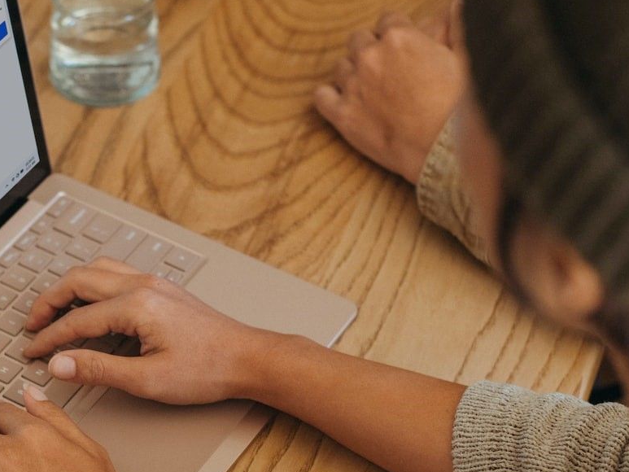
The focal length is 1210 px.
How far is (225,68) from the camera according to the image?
119cm

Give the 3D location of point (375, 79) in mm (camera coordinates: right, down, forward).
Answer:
(55, -143, 1121)

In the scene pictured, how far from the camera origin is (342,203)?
108 centimetres

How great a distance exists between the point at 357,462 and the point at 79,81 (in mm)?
472

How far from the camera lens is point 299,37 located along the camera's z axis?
124 cm

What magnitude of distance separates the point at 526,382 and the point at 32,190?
1.42 feet

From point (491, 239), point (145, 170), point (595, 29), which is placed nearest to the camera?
point (595, 29)

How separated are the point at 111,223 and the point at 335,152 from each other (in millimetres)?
234

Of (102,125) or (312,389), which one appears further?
(102,125)

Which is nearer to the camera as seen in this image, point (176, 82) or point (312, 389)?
point (312, 389)

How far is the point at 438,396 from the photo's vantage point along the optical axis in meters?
0.90

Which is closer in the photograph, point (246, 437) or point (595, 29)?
point (595, 29)

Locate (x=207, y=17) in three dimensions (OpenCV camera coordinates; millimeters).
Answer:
(-110, -225, 1245)

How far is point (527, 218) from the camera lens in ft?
1.76

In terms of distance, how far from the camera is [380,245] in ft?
3.44

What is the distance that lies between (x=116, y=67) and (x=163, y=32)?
0.32 ft

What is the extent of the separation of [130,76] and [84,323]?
34 centimetres

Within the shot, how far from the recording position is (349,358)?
917 millimetres

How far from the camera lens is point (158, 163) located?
109 cm

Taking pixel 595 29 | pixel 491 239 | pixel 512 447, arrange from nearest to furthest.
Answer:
1. pixel 595 29
2. pixel 491 239
3. pixel 512 447

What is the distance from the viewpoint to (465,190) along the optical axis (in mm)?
1000

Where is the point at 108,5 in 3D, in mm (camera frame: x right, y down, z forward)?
(-198, -223, 1158)

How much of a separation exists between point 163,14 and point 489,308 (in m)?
0.48
